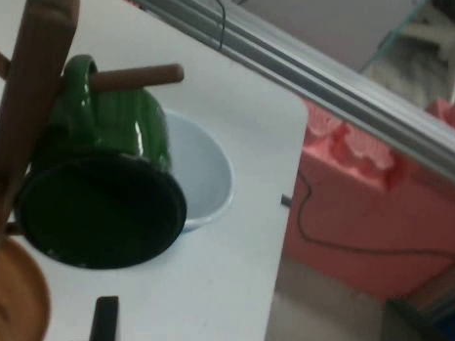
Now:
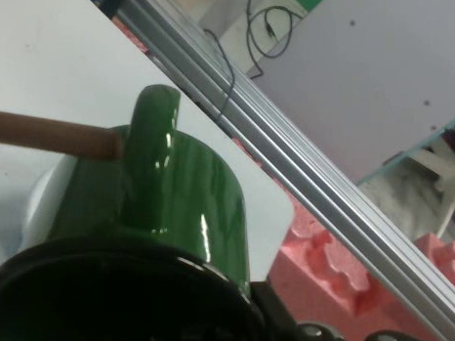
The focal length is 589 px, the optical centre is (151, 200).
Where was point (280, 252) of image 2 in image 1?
[305, 153]
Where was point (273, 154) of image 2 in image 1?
[277, 67]
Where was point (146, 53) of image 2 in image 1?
[141, 8]
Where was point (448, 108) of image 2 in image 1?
out of view
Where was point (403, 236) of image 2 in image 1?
[413, 107]
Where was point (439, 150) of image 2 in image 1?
[433, 20]
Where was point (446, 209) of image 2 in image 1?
[454, 74]
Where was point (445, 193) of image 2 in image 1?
[449, 60]
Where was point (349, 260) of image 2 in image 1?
[370, 143]
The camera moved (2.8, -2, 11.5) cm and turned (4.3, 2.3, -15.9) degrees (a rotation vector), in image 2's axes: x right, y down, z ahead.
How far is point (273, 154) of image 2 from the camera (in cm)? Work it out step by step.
Same point in image 1: (277, 67)
Lens distortion: small
Without the rotation = (277, 67) rotated by (-4.3, -2.3, 15.9) degrees = (276, 149)
Disparity in y = 149 - 154 = -5 px, too small to triangulate
Depth by eye ≈ 92.0 cm
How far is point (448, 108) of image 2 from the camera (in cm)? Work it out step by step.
Same point in image 1: out of view, so can't triangulate
Depth by eye ≈ 97.4 cm
